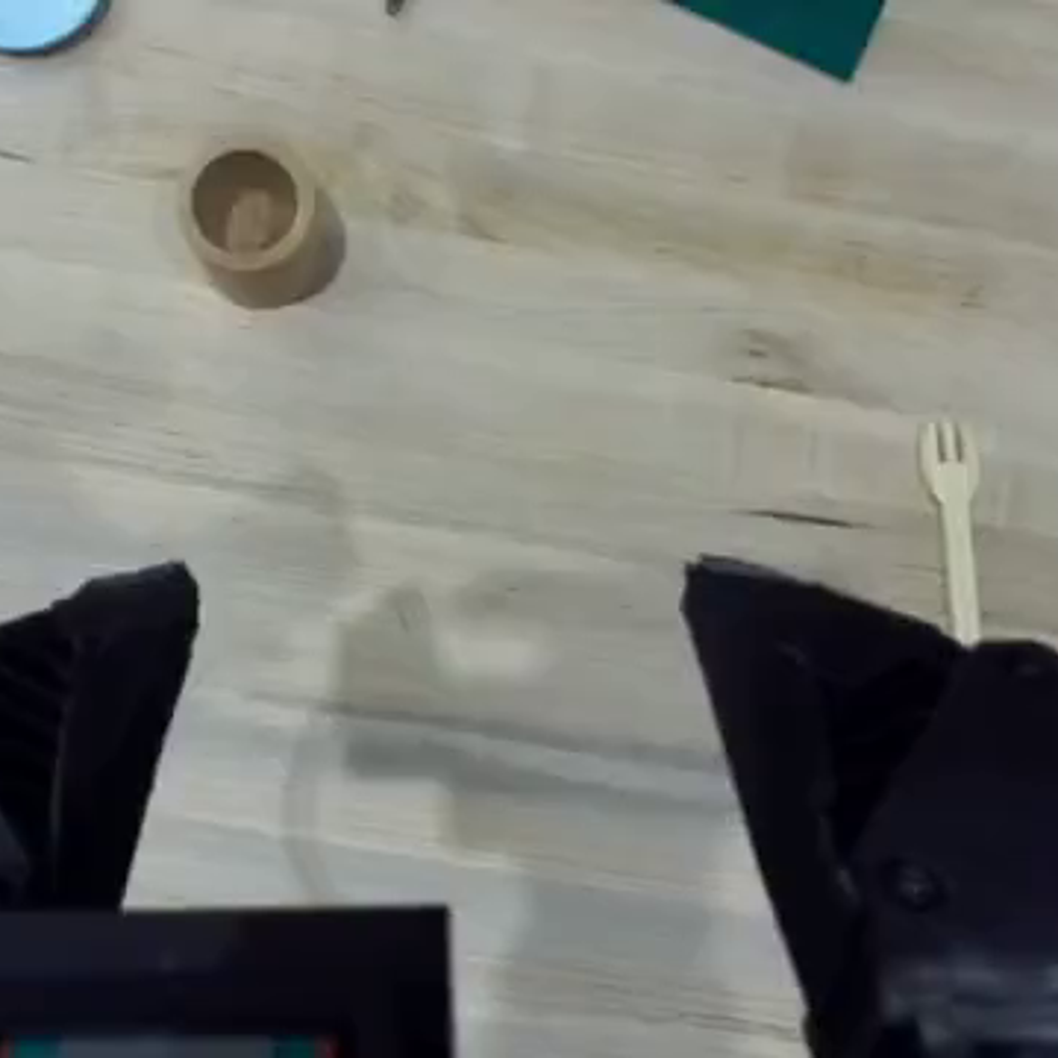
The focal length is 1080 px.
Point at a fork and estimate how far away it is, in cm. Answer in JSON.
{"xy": [944, 442], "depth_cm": 49.7}
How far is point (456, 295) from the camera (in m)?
0.496
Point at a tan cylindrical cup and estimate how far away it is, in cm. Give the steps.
Location: (260, 218)
Edge pixels: (203, 262), (318, 185)
Size in pixels = √((318 − 203)² + (262 − 185)²) = 138 px
Real size ≈ 5.6 cm
Distance = focal length × real size / size in pixels = 1080 × 5.6 / 138 = 43.8 cm
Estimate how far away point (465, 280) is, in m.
0.497
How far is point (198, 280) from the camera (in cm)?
49.2
